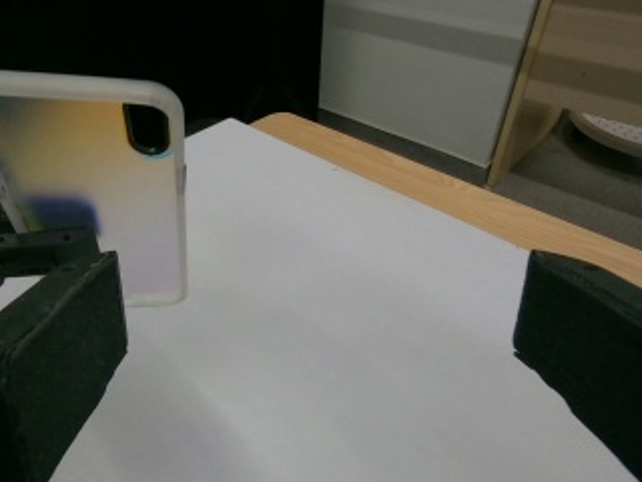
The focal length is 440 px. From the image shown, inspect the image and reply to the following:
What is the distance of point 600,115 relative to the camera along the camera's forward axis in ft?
4.21

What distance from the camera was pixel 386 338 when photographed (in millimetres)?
330

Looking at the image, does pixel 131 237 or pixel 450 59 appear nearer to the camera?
pixel 131 237

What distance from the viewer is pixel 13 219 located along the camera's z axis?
180 mm

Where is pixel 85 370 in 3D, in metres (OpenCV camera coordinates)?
(-0.041, 0.023, 0.072)

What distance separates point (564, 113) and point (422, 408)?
2017mm

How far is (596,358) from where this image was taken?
0.259 ft

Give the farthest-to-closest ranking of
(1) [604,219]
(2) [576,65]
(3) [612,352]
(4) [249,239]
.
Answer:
(1) [604,219] > (2) [576,65] > (4) [249,239] > (3) [612,352]

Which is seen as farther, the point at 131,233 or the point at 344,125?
the point at 344,125

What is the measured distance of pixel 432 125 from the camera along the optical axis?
1612 millimetres

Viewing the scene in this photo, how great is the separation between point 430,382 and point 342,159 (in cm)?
33.1

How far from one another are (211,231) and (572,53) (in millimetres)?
1246

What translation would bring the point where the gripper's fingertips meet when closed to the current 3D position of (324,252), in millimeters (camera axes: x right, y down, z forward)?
(3, 4, 289)

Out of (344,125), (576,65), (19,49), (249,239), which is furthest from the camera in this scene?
(344,125)

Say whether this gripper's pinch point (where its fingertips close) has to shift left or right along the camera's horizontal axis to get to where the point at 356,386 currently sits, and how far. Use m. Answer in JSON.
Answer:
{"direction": "right", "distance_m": 0.025}

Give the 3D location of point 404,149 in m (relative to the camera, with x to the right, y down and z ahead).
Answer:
(0.319, -0.355, 1.732)

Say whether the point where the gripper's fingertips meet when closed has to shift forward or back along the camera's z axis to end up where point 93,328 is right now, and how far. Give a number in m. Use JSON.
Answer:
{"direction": "back", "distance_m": 0.038}

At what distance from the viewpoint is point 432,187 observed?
517mm

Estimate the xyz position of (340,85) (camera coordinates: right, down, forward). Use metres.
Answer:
(0.074, -0.634, 1.789)

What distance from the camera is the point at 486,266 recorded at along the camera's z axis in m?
0.39

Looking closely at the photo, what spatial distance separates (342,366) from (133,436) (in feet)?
0.47

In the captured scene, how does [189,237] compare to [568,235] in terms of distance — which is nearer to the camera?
[189,237]

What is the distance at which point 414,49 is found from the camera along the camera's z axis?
1502 mm

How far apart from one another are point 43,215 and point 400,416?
0.774ft

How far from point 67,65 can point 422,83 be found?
3.674 feet

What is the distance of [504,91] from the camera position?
1388 mm

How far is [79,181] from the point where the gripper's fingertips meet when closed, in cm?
12.0
